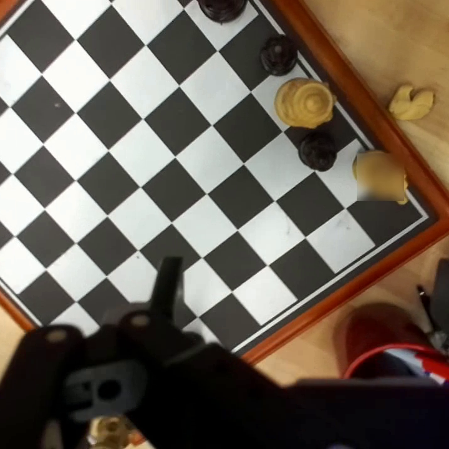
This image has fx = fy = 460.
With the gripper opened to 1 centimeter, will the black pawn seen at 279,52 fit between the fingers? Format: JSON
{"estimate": false}

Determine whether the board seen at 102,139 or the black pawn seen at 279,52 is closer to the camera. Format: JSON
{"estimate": "black pawn"}

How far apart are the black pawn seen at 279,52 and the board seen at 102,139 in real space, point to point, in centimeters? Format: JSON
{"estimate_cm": 15.7}

